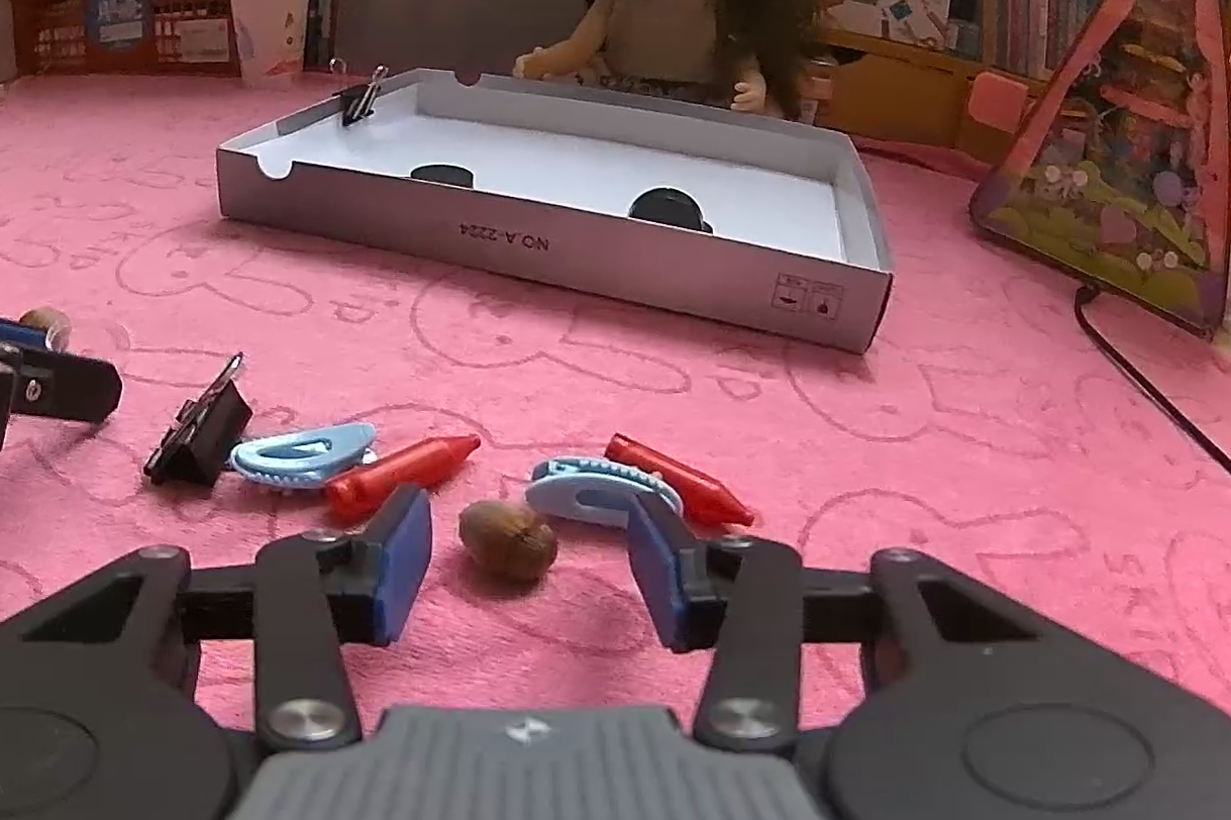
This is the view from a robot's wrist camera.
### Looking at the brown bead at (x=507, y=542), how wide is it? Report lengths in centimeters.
It measures about 2.3 cm.

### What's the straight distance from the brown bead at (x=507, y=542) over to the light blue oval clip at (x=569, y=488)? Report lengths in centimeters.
approx 2.4 cm

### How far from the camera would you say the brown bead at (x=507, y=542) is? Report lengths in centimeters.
Somewhere near 16.9 cm.

